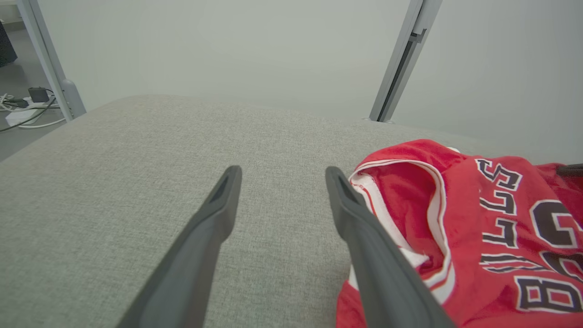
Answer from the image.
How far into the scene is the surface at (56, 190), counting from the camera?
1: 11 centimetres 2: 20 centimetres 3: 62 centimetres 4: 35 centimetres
2
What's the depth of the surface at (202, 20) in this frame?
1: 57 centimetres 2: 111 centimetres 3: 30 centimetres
1
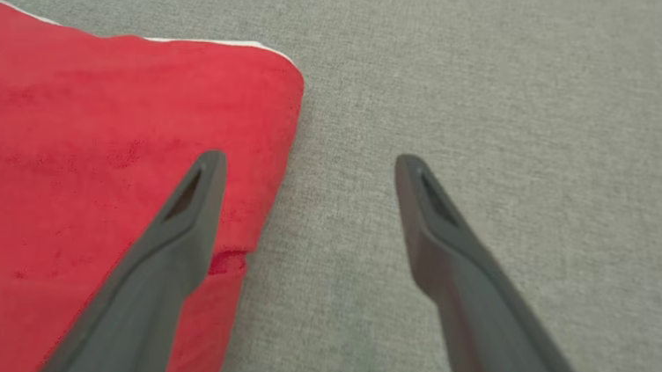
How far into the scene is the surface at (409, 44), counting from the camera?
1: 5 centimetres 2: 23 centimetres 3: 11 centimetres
2
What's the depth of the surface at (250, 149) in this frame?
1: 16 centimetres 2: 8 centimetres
1
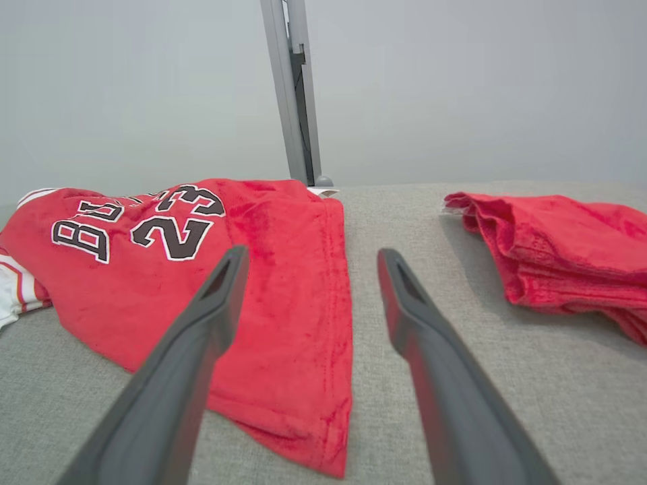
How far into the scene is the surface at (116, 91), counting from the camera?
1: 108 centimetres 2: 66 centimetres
2
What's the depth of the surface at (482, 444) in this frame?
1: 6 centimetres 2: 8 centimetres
1
